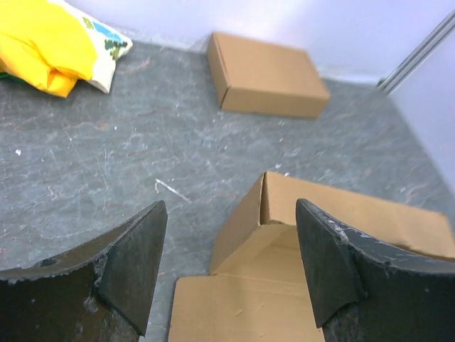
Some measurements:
In this picture, the neat carton near x=254, y=301 is left of the gripper or right? Tell me briefly.
Answer:
Right!
Given the gripper's current pointing direction, how far ahead of the fingertips is the neat carton near x=254, y=301? Tell me briefly.
Answer:
0.028 metres more.
